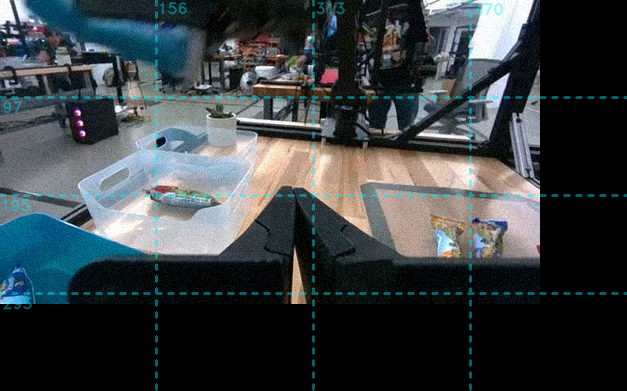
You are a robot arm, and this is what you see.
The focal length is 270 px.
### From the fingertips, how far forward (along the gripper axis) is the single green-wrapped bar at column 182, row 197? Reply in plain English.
Along the tool axis, the single green-wrapped bar at column 182, row 197 sits beyond the tool tip by 28.3 centimeters.

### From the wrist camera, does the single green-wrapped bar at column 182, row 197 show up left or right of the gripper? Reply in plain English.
Relative to the gripper, the single green-wrapped bar at column 182, row 197 is on the left.

